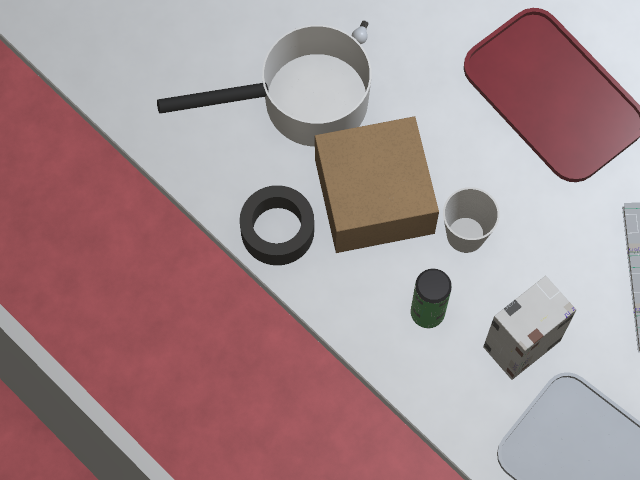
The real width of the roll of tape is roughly 0.11 m.
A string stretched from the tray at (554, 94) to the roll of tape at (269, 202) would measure 0.50 m.
